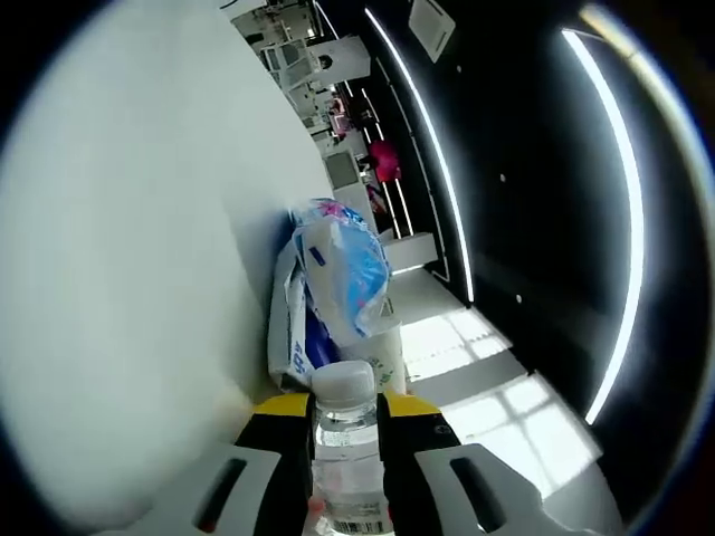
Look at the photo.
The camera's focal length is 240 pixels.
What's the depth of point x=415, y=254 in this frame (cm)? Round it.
About 565 cm.
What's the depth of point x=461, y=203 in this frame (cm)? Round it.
About 370 cm.
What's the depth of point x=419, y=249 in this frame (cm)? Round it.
About 561 cm.
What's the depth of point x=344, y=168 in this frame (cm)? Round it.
About 248 cm.
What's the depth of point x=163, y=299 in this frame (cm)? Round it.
About 7 cm.
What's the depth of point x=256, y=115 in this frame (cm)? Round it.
About 22 cm.
